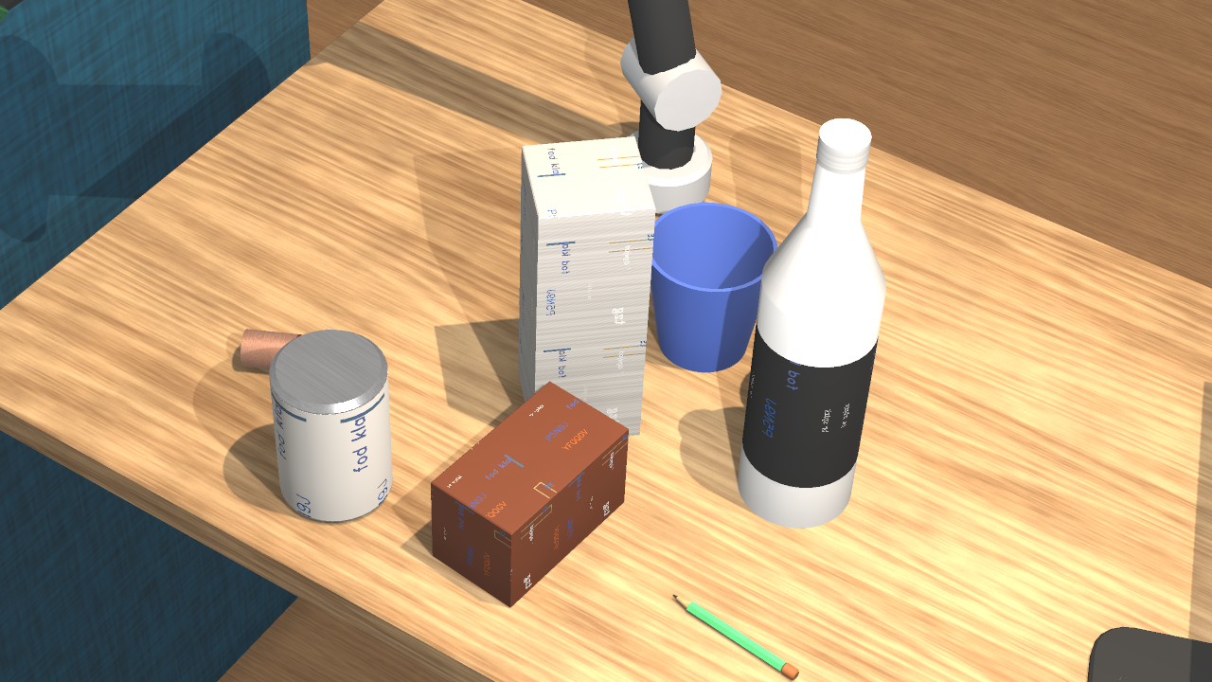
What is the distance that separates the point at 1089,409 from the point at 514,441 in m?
0.418

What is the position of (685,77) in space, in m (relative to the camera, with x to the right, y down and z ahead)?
(0.056, -0.188, 1.589)

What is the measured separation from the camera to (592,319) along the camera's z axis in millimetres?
1429

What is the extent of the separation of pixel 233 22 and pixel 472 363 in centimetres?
54.2

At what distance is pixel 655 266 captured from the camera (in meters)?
1.501

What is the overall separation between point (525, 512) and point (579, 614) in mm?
83

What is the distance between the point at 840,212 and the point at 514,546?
0.286 metres

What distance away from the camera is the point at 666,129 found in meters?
1.633

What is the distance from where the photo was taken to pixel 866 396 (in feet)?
4.611

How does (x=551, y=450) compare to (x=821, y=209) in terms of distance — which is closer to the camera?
(x=821, y=209)

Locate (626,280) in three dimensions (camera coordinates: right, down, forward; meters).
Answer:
(0.013, -0.038, 1.410)

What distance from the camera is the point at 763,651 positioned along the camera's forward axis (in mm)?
1379

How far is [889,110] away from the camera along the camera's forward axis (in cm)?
319.5

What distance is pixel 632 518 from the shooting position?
4.792 feet

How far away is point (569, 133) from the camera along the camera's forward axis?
1.740 m

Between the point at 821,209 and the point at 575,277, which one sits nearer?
the point at 821,209

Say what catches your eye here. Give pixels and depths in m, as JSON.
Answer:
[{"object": "can", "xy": [331, 424], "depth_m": 1.380}, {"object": "cup", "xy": [708, 261], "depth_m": 1.575}]

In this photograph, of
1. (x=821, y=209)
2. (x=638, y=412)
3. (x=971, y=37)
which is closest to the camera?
(x=821, y=209)
